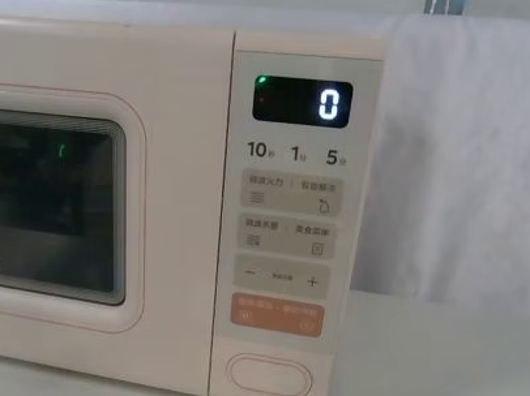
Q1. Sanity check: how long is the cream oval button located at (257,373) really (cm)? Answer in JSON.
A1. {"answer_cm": 5.6}

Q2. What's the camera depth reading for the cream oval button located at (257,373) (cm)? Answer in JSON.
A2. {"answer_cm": 34.2}

